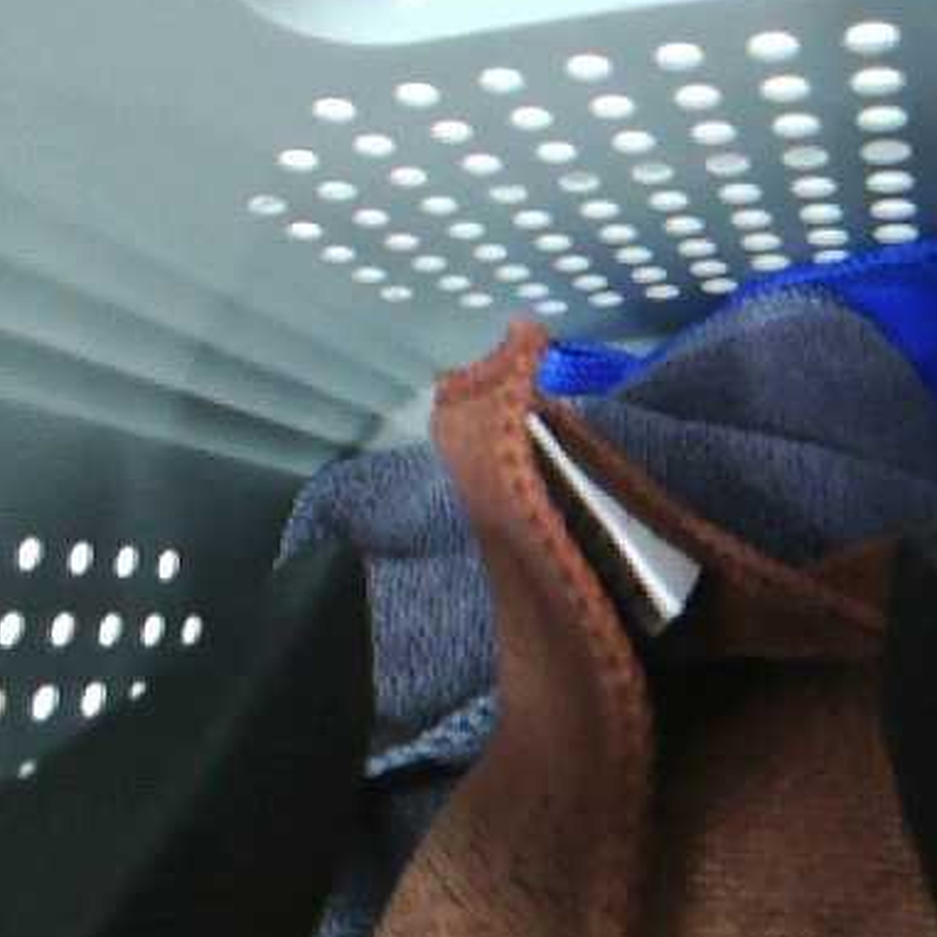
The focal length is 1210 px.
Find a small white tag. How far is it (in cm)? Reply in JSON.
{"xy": [623, 542], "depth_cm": 13.3}
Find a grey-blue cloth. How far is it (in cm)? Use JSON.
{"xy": [788, 421], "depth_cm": 18.6}
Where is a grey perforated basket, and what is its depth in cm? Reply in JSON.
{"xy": [89, 141], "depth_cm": 14.4}
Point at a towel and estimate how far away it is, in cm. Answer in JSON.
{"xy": [557, 758], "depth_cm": 13.2}
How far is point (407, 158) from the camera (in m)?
0.15
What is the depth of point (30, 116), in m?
0.14
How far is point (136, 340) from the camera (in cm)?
18.3
